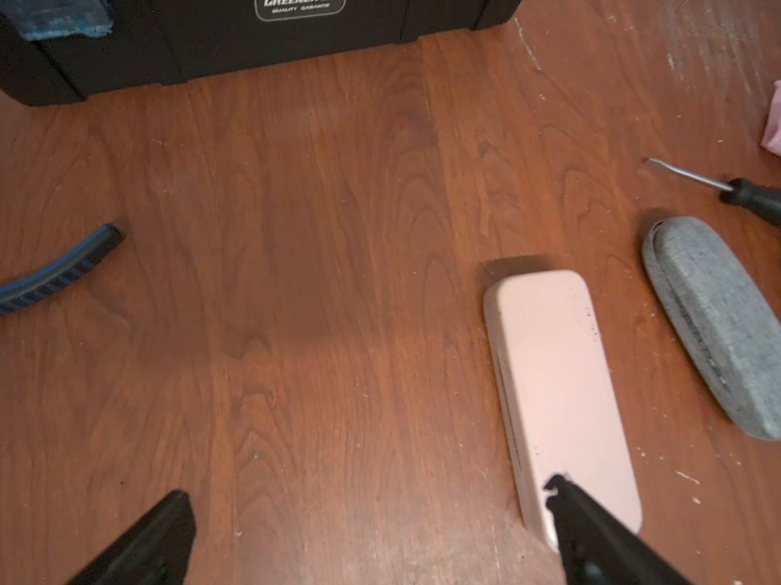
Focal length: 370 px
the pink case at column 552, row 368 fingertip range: 7.4 inches
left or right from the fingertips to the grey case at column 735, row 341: right
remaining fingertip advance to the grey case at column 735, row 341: 5.8 inches
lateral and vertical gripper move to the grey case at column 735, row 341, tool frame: 9.7 inches right, 2.5 inches down
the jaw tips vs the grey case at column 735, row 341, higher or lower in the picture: lower
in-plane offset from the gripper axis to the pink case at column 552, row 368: 4.5 inches right, 2.8 inches down
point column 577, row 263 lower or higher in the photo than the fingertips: higher
